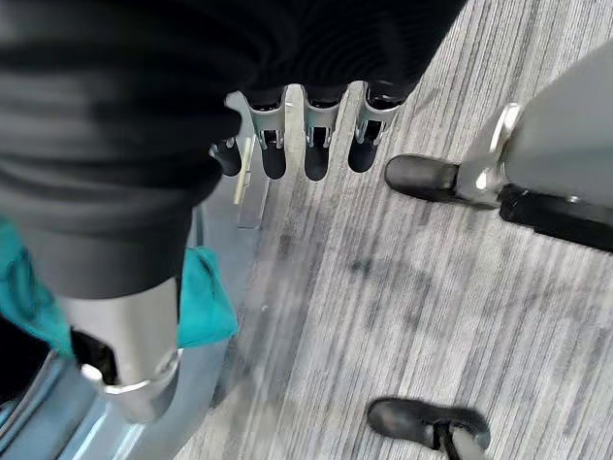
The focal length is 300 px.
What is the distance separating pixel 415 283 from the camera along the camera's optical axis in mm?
512

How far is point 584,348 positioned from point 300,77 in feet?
2.151

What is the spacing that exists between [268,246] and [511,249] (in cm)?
39.7

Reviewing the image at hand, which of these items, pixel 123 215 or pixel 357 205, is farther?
pixel 357 205

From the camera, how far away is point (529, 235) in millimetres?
505

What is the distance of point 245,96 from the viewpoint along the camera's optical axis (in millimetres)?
138

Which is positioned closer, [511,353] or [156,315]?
[156,315]

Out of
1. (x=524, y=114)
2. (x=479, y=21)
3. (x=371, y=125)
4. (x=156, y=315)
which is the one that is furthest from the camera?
(x=479, y=21)

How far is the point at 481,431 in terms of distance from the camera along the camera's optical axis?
497 millimetres

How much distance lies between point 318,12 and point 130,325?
0.081m

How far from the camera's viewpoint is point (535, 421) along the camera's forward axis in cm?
50.4

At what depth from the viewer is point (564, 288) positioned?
0.505 m

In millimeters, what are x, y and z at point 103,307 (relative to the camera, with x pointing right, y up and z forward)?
(-46, -17, 67)

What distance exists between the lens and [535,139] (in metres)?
0.222

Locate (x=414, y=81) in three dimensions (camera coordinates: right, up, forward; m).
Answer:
(0.035, 0.048, 0.104)

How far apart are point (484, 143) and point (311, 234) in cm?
28.6

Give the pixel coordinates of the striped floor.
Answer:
(403, 288)

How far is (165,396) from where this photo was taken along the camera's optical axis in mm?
96
